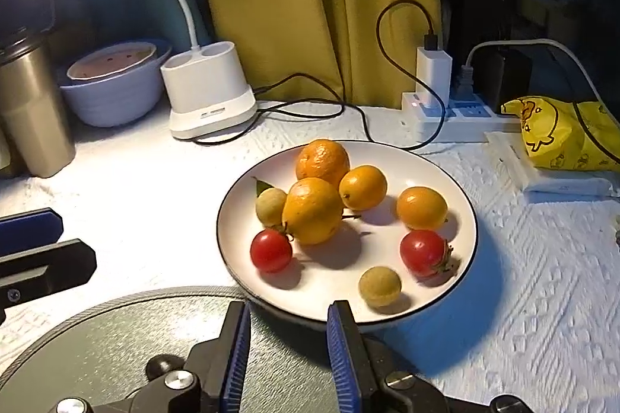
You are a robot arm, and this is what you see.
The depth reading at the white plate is 9.3 inches.
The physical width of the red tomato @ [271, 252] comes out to 1.1 inches.
